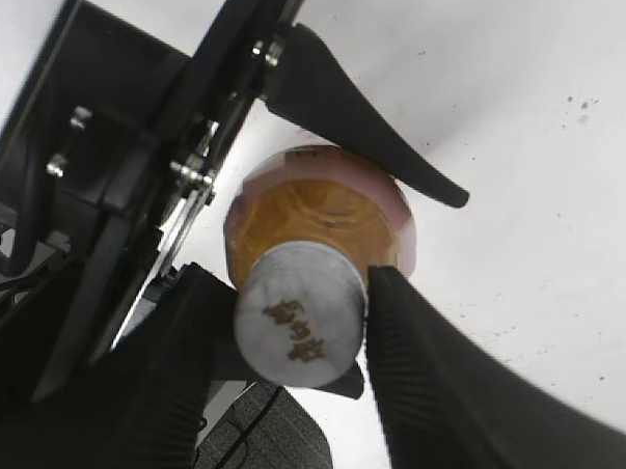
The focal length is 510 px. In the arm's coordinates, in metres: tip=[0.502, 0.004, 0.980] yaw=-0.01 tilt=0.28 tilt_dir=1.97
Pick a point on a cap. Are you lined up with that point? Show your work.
Cap: at (300, 313)
Going straight down, the gripper lands at: (291, 308)
Error right in the picture ≈ 0.003 m
Error up in the picture ≈ 0.003 m
Picture right, in the arm's axes = (cos(yaw), sin(yaw)) = (cos(-0.01), sin(-0.01)) = (1.000, -0.010)
Picture up, in the arm's axes = (-sin(yaw), cos(yaw)) = (0.010, 1.000)
Move = error right · picture right + error up · picture up = 0.003 · (1.000, -0.010) + 0.003 · (0.010, 1.000) = (0.003, 0.003) m
Target = tip + move = (0.502, 0.004) + (0.003, 0.003) = (0.505, 0.007) m
Distance to move = √(0.003² + 0.003²) = 0.004 m
Lined up (within 0.02 m)? 0.004 < 0.02, so yes
